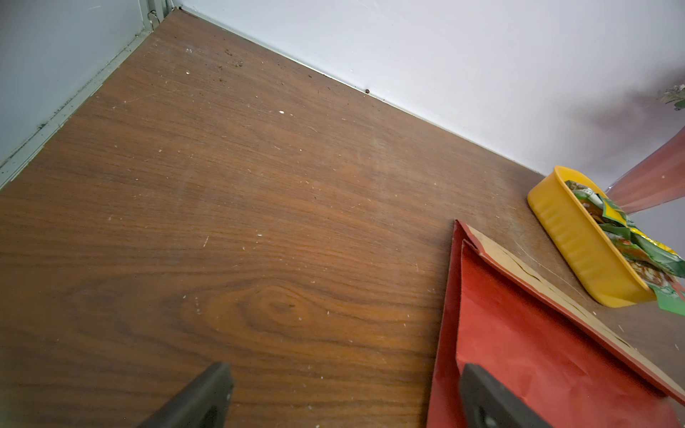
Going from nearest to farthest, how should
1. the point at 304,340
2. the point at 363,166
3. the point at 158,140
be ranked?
the point at 304,340 → the point at 158,140 → the point at 363,166

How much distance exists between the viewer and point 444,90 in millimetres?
472

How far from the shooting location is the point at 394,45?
1.350 ft

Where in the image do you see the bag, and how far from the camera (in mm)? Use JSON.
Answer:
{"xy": [519, 352], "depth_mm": 230}

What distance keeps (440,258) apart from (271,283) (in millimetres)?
192

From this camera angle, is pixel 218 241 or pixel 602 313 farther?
pixel 602 313

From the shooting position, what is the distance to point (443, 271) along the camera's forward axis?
270mm

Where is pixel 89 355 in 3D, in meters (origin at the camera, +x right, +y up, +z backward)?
(-0.141, -0.068, -0.133)

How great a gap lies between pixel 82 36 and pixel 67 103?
0.074 m

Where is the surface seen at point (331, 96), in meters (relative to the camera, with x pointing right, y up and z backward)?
(-0.017, 0.187, -0.379)

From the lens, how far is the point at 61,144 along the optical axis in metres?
0.188

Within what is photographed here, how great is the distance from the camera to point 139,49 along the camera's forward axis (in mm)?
277

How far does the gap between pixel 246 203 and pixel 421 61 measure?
406 millimetres

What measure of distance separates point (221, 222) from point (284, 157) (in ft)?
0.337

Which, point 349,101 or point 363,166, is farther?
point 349,101

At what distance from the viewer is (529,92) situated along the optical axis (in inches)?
19.00

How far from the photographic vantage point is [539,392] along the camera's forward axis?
215mm

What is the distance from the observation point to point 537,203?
425 mm
